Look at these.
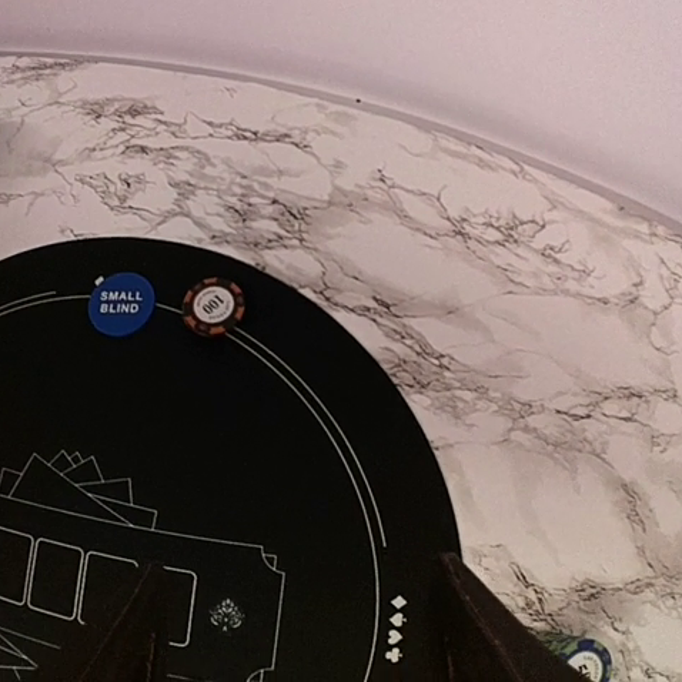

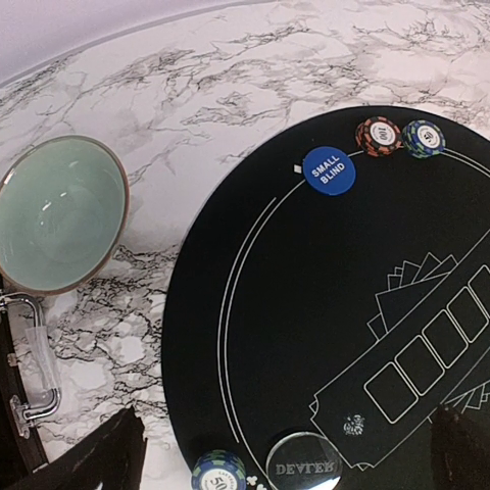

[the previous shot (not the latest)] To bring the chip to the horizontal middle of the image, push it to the right.
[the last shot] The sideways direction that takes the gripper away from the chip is left.
